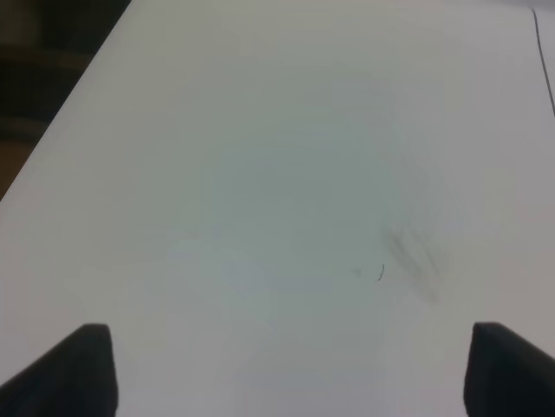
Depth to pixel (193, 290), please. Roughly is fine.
0.38 metres
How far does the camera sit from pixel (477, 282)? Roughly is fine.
0.40 metres
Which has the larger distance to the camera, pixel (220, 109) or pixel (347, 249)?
pixel (220, 109)
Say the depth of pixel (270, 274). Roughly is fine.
0.39 metres
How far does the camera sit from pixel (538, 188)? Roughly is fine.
0.45 metres
